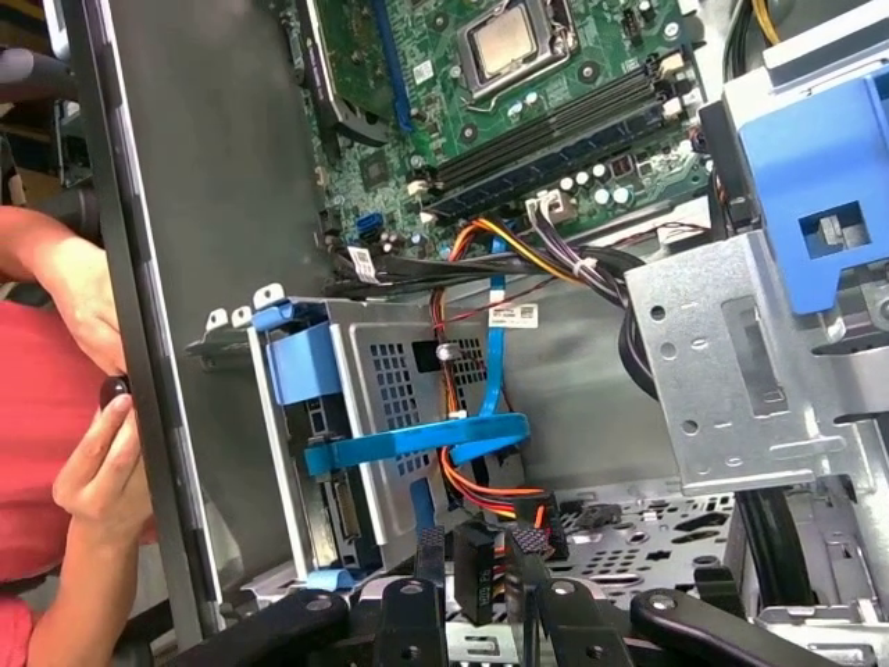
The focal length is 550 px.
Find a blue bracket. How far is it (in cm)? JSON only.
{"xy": [820, 152], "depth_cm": 11.7}
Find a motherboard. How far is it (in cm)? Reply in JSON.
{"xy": [459, 110], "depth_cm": 33.5}
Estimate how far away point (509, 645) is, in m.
0.16
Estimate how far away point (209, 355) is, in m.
0.27
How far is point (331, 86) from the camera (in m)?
0.30
